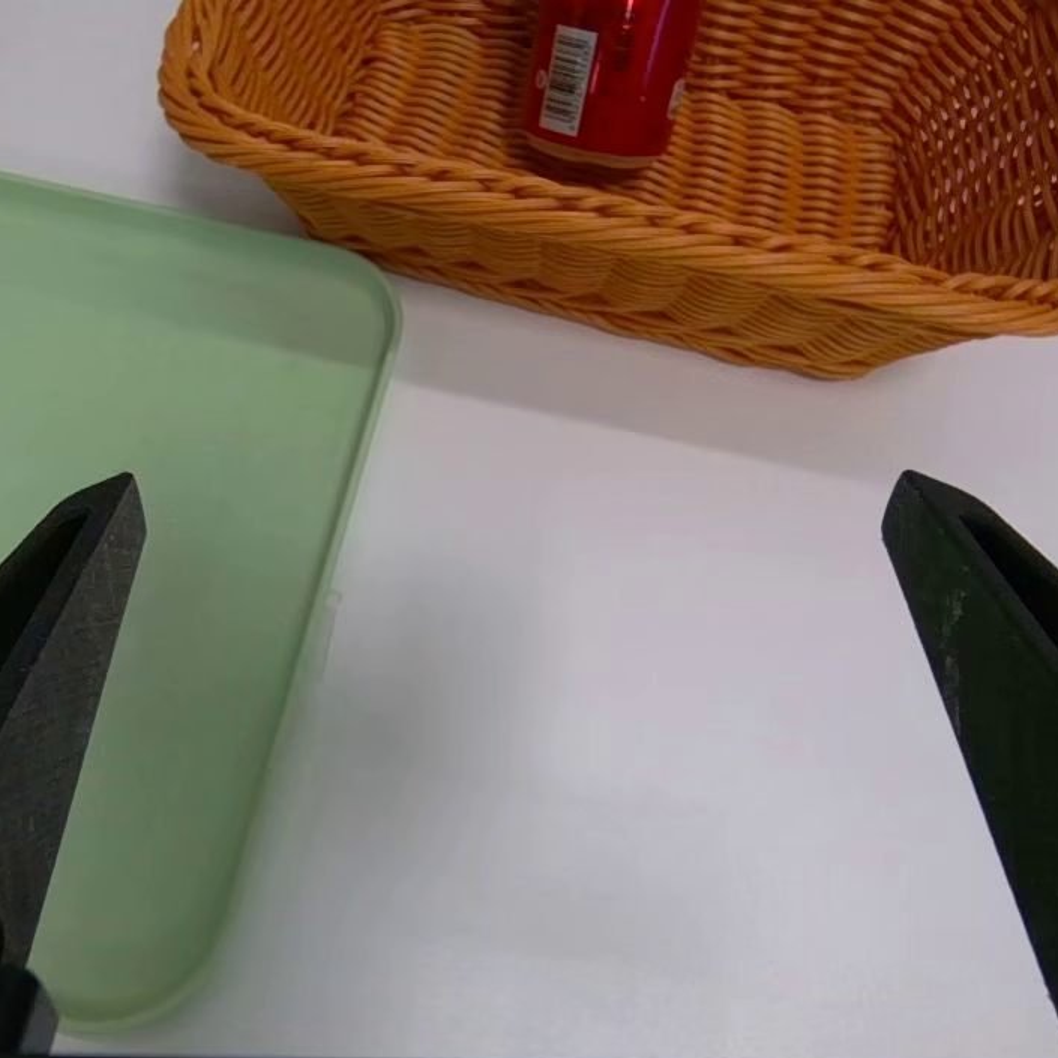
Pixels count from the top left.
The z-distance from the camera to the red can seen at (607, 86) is 34 cm.
